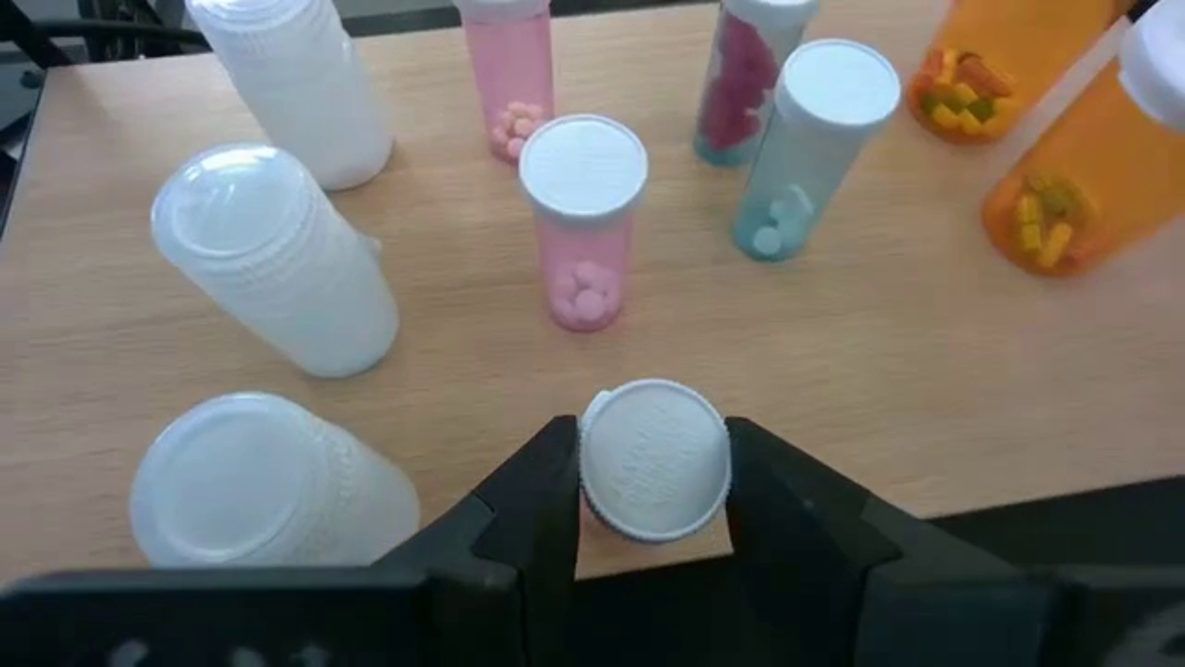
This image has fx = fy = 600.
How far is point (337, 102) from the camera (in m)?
0.166
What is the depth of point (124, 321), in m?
0.174
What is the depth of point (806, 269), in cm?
18.3
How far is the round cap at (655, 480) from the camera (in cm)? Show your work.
True span ≈ 2.7 cm
Edge pixels: (655, 380), (655, 541)
Apparent span = 541 − 380 = 161 px
Distance = focal length × true span ÷ apparent span = 600 × 2.7 ÷ 161 = 10.1 cm
